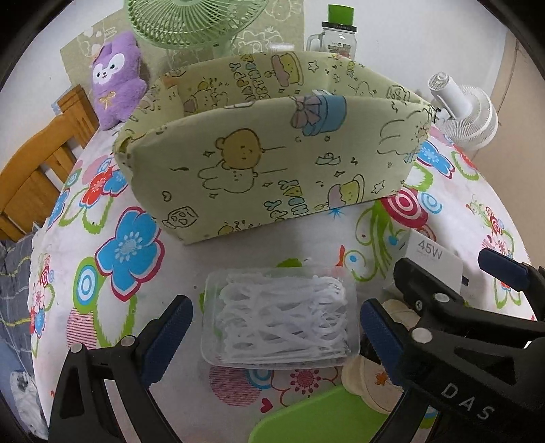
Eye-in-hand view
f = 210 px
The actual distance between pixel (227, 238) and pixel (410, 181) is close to 19.4 cm.
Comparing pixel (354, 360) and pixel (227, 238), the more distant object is pixel (227, 238).
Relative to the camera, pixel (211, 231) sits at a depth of 14.2 cm.
